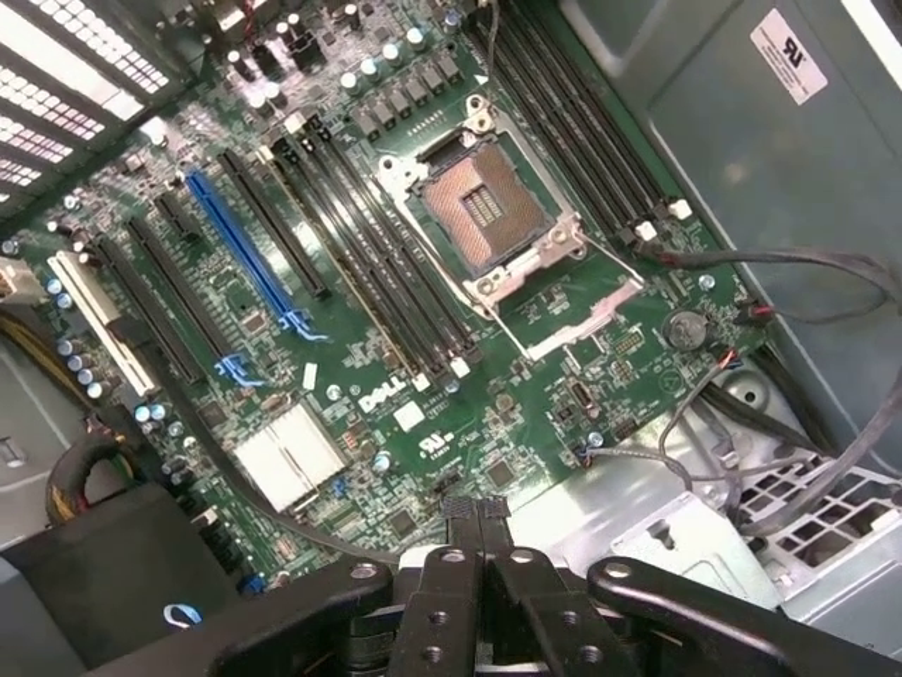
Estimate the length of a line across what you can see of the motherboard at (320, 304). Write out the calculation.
True size ≈ 30.3 cm
Endpoints: (144, 434), (611, 91)
Size in the image = sqrt((611 - 144)^2 + (434 - 91)^2) = 579 px
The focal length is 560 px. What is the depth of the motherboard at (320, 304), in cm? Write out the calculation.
Distance from the camera = focal length * true size / size in the image = 560 * 30.3 / 579 = 29.3 cm
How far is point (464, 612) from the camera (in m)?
0.086
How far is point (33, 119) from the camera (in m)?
0.250
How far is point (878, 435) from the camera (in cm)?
20.7
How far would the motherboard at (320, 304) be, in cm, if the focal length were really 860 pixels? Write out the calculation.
Distance from the camera = focal length * true size / size in the image = 860 * 30.3 / 579 = 45.0 cm
